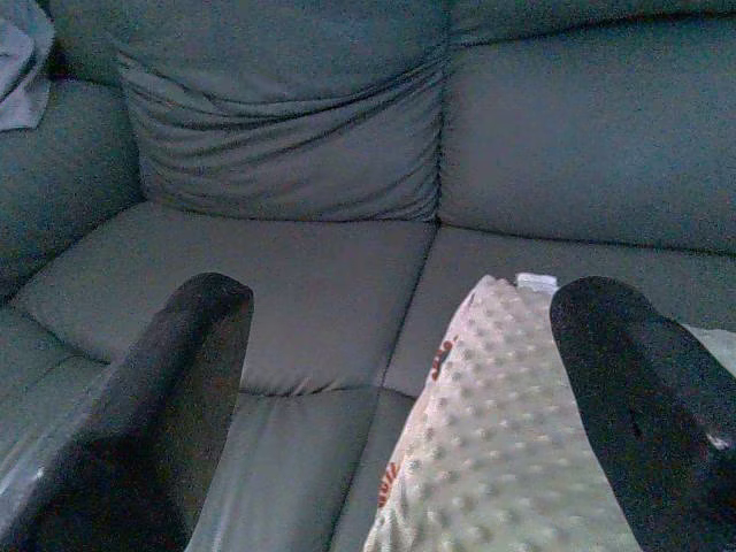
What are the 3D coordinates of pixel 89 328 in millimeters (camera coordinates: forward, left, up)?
(599, 365, -69)

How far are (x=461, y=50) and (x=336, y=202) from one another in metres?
0.27

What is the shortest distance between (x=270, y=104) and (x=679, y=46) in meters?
0.51

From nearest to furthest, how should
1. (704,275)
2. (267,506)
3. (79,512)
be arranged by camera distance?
(79,512) < (267,506) < (704,275)

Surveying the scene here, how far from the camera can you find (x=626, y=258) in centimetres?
57.7

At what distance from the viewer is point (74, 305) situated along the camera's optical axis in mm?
628

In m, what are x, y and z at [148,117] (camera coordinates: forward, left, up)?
(0.728, 0.350, 0.245)

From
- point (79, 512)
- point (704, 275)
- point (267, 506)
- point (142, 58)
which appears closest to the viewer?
point (79, 512)

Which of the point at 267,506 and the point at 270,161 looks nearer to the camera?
the point at 267,506

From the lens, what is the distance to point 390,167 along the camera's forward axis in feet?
2.21

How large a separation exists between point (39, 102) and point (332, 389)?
0.69 meters

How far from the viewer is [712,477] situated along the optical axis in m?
0.06

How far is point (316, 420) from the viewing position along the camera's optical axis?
46.7cm

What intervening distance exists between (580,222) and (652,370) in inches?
23.12

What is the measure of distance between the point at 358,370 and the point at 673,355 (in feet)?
1.49

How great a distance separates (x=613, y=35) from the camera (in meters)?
0.56

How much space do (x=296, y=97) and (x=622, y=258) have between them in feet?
1.57

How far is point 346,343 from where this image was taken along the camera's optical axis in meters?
0.54

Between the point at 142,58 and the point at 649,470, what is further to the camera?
the point at 142,58

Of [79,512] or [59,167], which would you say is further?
[59,167]

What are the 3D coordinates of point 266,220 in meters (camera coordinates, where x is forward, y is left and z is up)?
(0.736, 0.167, 0.086)

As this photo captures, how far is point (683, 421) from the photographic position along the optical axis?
0.06 metres

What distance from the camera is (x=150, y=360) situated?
0.220 ft
